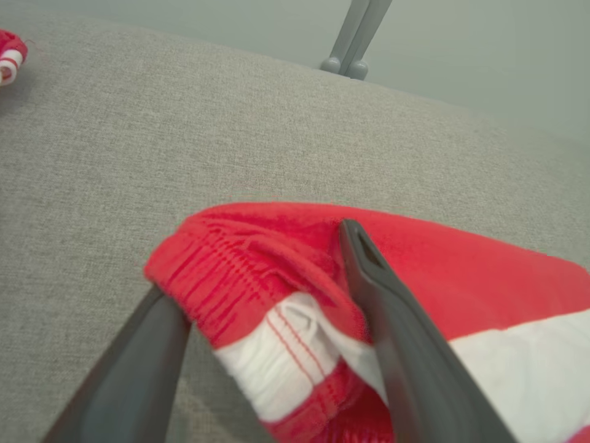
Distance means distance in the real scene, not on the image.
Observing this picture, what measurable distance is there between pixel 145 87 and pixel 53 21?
97mm

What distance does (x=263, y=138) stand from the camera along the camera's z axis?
198 mm

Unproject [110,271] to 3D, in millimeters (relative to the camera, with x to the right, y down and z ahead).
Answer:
(-81, 22, 125)

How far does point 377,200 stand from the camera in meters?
0.20

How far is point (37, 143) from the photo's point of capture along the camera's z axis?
5.59 inches

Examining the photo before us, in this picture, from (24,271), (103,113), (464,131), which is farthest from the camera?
(464,131)

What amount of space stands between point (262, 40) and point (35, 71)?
0.40 meters

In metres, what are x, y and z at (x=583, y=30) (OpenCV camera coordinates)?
(0.540, -0.356, 0.550)

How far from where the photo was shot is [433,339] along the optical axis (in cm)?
6.8

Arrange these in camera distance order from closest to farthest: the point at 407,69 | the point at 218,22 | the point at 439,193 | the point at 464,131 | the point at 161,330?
the point at 161,330 < the point at 439,193 < the point at 464,131 < the point at 218,22 < the point at 407,69

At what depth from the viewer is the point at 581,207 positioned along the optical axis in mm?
290

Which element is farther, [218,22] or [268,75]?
[218,22]

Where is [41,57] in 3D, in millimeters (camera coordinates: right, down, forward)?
(-164, -106, 172)

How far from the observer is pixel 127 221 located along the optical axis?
13.8cm

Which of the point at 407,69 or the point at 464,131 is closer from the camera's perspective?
the point at 464,131

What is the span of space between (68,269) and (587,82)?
0.96 m

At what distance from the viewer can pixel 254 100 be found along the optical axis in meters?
0.22

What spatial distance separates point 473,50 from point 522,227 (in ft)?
1.65

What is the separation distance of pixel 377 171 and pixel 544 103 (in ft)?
2.44

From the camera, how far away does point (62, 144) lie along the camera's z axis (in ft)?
0.48

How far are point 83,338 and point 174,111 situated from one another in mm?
139

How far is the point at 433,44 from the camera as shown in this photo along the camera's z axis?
55.7cm

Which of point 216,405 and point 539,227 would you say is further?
point 539,227
